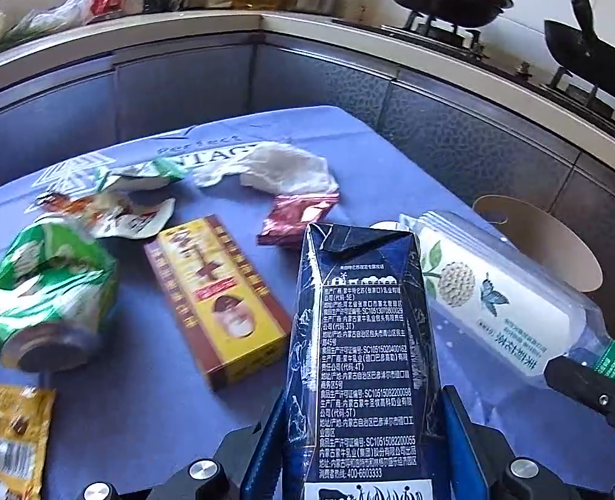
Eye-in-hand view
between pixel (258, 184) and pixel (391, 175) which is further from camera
Pixel (391, 175), by depth.
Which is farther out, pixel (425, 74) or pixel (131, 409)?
Pixel (425, 74) is the more distant one.
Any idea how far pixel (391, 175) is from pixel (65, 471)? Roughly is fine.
approx 394 millimetres
